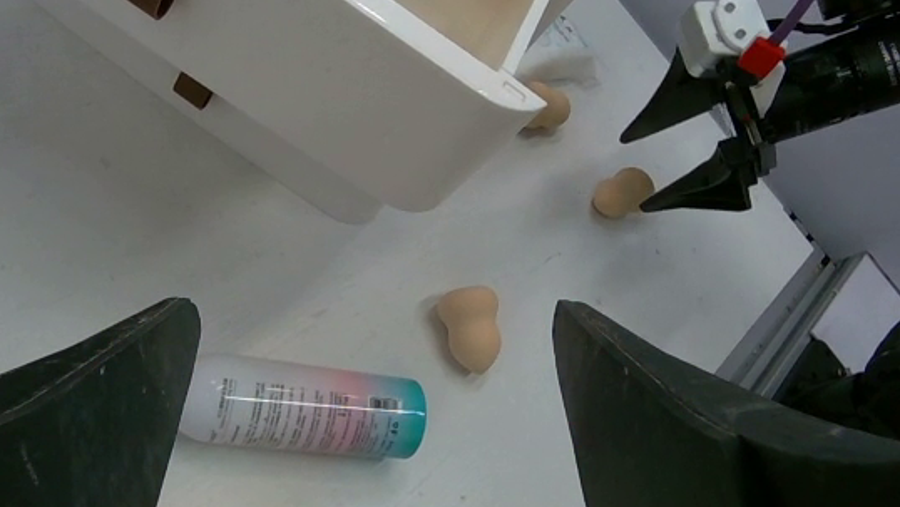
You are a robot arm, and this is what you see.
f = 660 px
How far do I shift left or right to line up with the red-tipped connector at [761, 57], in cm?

Something like 22 cm to the right.

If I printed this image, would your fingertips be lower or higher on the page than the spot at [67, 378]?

The fingertips are higher in the image.

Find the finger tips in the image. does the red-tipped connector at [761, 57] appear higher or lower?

In the image, the red-tipped connector at [761, 57] appears higher than the finger tips.

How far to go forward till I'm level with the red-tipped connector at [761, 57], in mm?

250 mm in the pointing direction.

